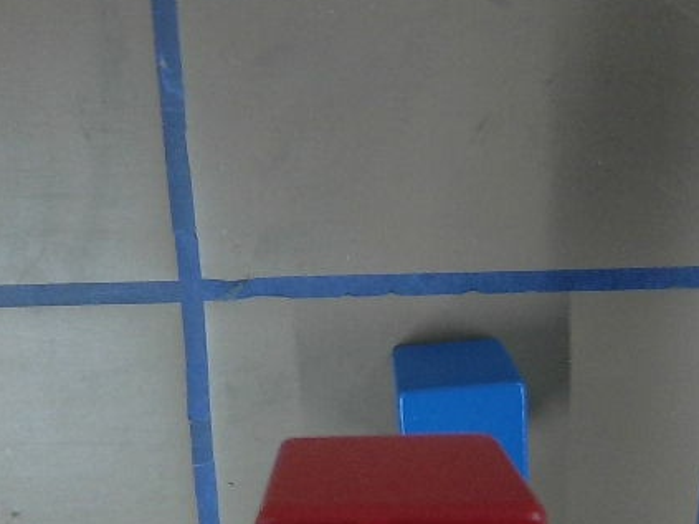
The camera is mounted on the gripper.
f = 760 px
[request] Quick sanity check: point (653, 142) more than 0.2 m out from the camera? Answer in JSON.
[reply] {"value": true}
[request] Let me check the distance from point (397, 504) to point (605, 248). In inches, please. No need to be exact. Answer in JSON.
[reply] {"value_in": 9}
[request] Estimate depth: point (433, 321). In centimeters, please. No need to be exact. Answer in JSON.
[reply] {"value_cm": 34}
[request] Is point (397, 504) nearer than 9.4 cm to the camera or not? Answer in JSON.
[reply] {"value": false}
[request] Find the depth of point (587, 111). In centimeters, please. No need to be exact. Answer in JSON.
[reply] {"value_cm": 31}
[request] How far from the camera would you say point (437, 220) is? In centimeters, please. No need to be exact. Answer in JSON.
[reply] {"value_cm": 32}
